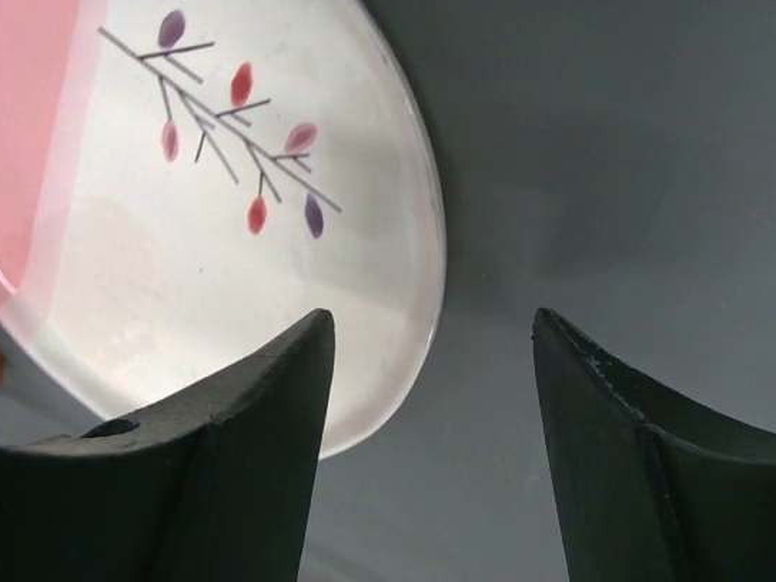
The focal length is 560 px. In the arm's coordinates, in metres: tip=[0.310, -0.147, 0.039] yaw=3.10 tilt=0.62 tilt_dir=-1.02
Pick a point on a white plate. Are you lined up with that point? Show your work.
White plate: at (149, 267)
Going straight down, the gripper lands at: (464, 284)
Error right in the image ≈ -0.122 m
Error up in the image ≈ -0.012 m (measured parallel to the ground, though from here the point appears above the landing spot)
Image right, in the arm's axes = (cos(yaw), sin(yaw)) = (cos(3.10), sin(3.10)) = (-0.999, 0.042)
Image up, in the arm's axes = (-sin(yaw), cos(yaw)) = (-0.042, -0.999)
Move = error right × image right + error up × image up = -0.122 × (-0.999, 0.042) + (-0.012) × (-0.042, -0.999) = (0.122, 0.007) m
Goal = tip + move = (0.310, -0.147) + (0.122, 0.007) = (0.432, -0.140) m
Distance to move = √(0.122² + 0.007²) = 0.122 m
Lined up (within 0.02 m)? 0.122 ≥ 0.02, so no
